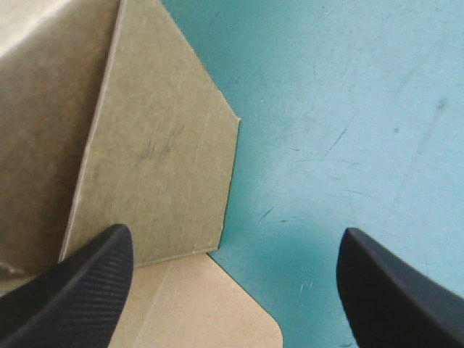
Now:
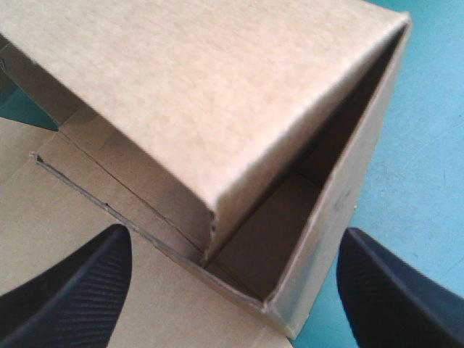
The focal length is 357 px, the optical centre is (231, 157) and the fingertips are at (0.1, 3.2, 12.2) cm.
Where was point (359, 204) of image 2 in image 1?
[243, 117]
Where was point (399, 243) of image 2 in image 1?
[282, 142]
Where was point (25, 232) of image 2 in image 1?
out of view
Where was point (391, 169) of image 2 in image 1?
[267, 76]
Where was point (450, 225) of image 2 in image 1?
[323, 115]
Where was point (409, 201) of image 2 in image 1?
[286, 103]
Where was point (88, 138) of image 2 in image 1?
out of view
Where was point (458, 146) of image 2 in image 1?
[323, 39]
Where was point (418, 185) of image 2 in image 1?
[293, 85]
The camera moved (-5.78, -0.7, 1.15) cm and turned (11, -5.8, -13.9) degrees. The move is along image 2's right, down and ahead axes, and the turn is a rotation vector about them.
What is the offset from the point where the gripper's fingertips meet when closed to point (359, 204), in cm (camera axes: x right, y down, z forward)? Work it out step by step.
In image 1: (243, 117)
Lens distortion: small
With the camera's turn undone = (243, 117) rotated by (-11, 5.8, 13.9) degrees = (280, 194)
Disparity in x = 280 − 359 = -79 px
Pixels from centre = 280 − 231 = 49 px
Depth = (focal length × move right − pixels from centre × move ahead) / disparity = (357 × (-5.78) − 49 × 1.15) / (-79) = (-2063.46 − 56.35) / (-79) = -2119.81 / (-79) = 26.8 cm
Right of the camera = (x − centre x) × depth / focal length = (359 − 231) × 26.8 / 357 = 9.6 cm
Down from the camera = (y − centre y) × depth / focal length = (204 − 157) × 26.8 / 357 = 3.5 cm
From the fingertips = (right, down, depth) − fingertips = (9.6, 3.5, 26.8) − (0.1, 3.2, 12.2) = (9.5, 0.3, 14.6) cm
Is that point where the fingertips would close? no
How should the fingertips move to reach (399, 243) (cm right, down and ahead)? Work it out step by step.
In image 1: (282, 142)
Lens distortion: small
With the camera's turn undone = (282, 142) rotated by (-11, 5.8, 13.9) degrees = (314, 228)
Disparity in x = 314 − 399 = -85 px
Pixels from centre = 314 − 231 = 83 px
Depth = (focal length × move right − pixels from centre × move ahead) / disparity = (357 × (-5.78) − 83 × 1.15) / (-85) = (-2063.46 − 95.45) / (-85) = -2158.91 / (-85) = 25.4 cm
Right of the camera ≈ 11.8 cm
Down from the camera ≈ 6.1 cm
From the fingertips = (right, down, depth) − fingertips = (11.8, 6.1, 25.4) − (0.1, 3.2, 12.2) = (11.7, 2.9, 13.2) cm
Is that point where the fingertips would close? no
